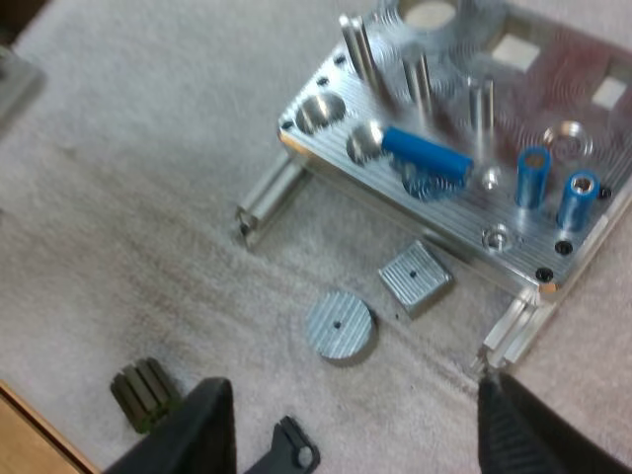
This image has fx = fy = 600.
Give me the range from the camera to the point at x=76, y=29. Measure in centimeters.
about 66.6 centimetres
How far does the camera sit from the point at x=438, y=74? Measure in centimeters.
about 45.6 centimetres
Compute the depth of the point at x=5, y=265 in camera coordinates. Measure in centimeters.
about 56.7 centimetres
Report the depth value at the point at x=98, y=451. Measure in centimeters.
about 47.5 centimetres
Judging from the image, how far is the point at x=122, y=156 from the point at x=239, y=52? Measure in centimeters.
about 15.2 centimetres
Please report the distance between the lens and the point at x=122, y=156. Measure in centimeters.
about 58.1 centimetres
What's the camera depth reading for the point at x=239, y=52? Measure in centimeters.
about 59.3 centimetres
